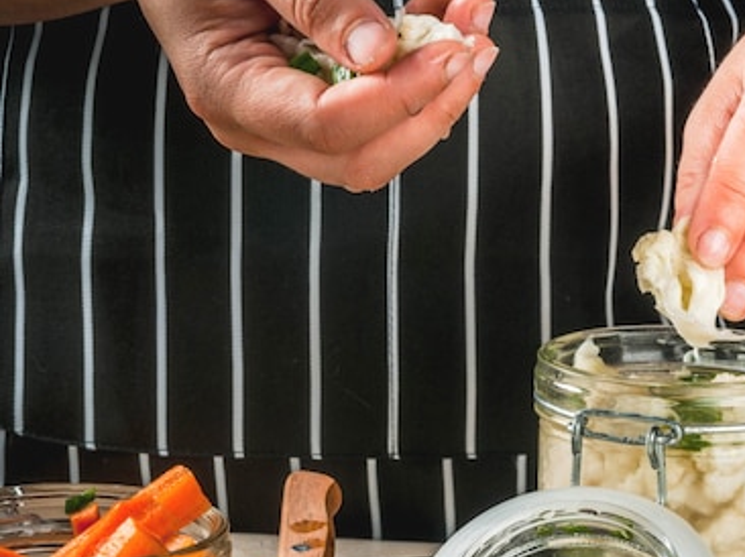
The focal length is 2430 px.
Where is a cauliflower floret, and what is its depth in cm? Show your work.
Location: (680, 285)
Edge pixels: (648, 232), (715, 340)
Size in pixels = sqrt((715 - 648)^2 + (340 - 232)^2) = 127 px
True size: about 4.7 cm
Depth = focal length * true size / size in pixels = 2430 * 4.7 / 127 = 89.9 cm
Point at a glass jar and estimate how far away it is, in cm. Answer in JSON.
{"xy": [693, 438], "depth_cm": 87.5}
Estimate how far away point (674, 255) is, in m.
0.90
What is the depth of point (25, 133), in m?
1.05
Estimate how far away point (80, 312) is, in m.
1.06
